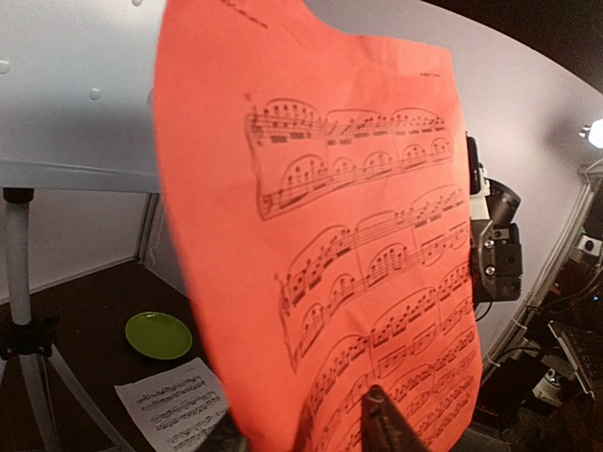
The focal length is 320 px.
- which one is more distant the spot at (x=142, y=56) or the spot at (x=543, y=43)
= spot at (x=543, y=43)
- Depth estimate for the spot at (x=458, y=336), please. (in cm) Just the number.
= 17.4
- Estimate the distance from the camera to the spot at (x=97, y=261). (in cm) Just the number.
= 74.2
